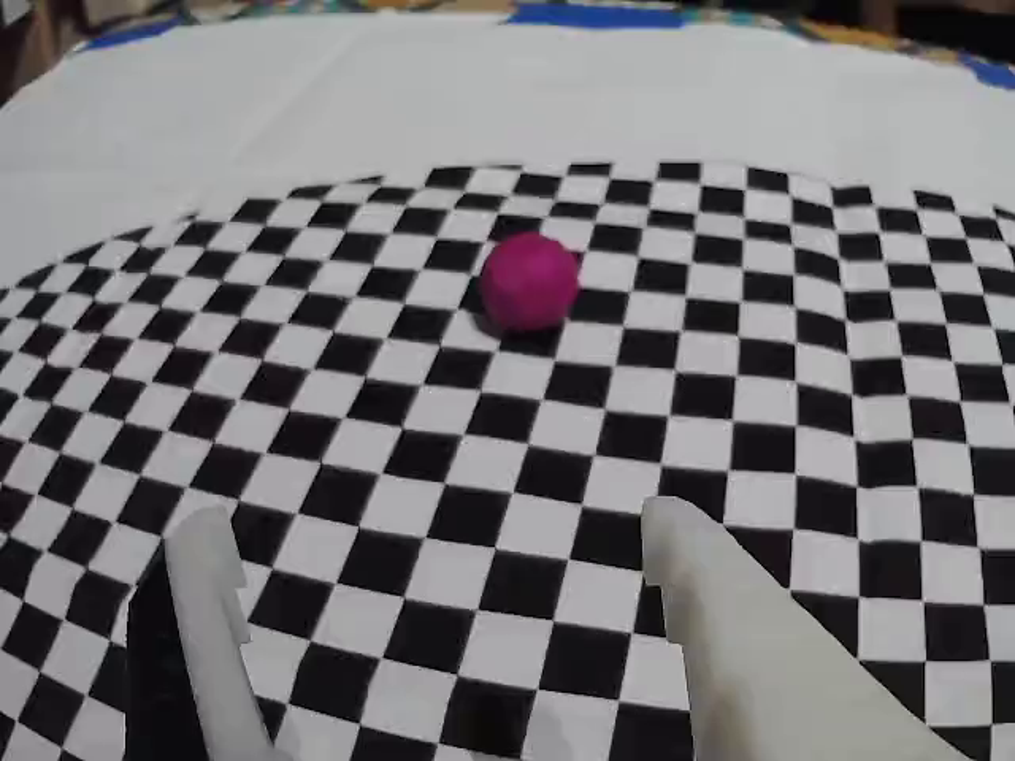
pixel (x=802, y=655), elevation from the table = 11.8 cm
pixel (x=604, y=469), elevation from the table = 0.0 cm
